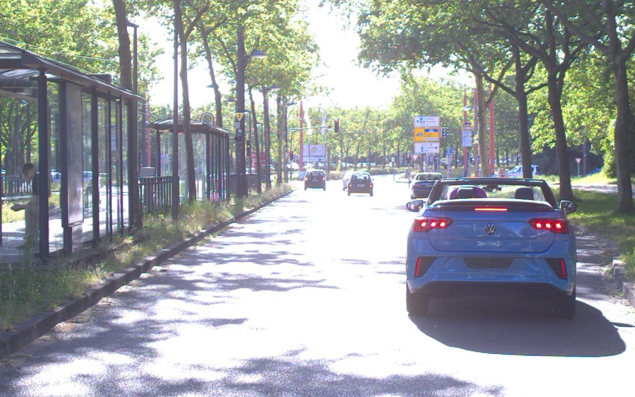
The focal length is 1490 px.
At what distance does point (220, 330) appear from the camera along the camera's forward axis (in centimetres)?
1400

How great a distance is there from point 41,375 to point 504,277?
5.29 m

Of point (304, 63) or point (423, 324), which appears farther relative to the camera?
point (304, 63)

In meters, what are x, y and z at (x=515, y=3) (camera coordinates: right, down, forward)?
(6.68, -6.56, 50.21)

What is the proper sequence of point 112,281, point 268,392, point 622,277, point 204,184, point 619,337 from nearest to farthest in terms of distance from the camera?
1. point 268,392
2. point 619,337
3. point 112,281
4. point 622,277
5. point 204,184

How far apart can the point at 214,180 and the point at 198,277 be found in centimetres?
2250

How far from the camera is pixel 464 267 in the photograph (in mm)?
14589

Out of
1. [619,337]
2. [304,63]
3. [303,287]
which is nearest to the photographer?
[619,337]

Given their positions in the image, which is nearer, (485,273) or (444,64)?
(485,273)

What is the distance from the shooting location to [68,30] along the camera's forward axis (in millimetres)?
77576

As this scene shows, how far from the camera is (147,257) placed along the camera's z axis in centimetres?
2153

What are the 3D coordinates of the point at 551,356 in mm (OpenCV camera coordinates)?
(1947, 1304, 12325)

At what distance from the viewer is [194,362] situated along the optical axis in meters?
11.6

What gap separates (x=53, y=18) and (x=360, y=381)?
56.9 metres

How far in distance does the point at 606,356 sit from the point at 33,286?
5879mm

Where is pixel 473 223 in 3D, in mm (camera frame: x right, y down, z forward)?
(1539, 245, 14592)

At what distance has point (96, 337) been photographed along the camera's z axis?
13272 mm

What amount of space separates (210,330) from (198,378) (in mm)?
3216

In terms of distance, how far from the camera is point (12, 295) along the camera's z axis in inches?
560

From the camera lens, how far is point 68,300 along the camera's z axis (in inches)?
583

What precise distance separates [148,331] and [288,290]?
15.7 ft

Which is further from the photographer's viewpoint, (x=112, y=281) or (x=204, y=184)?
(x=204, y=184)

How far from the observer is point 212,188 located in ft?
141
